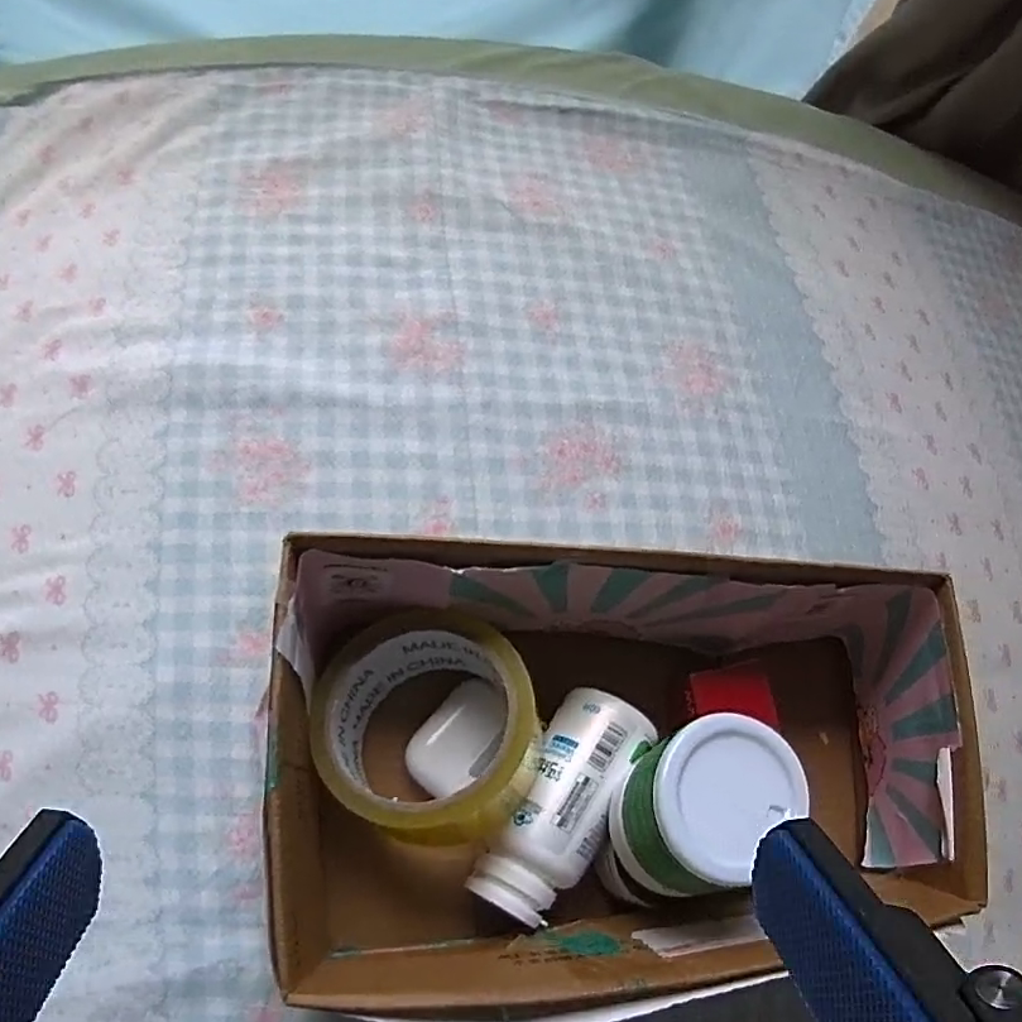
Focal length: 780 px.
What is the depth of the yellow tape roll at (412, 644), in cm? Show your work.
True size ≈ 9.9 cm
Opposite edges: (424, 609), (424, 843)
Apparent size = 843 - 609 = 234 px
Distance from the camera = focal length * true size / apparent size = 780 * 9.9 / 234 = 33.0 cm
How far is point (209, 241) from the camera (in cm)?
44.3
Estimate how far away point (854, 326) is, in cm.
48.6
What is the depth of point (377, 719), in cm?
36.1
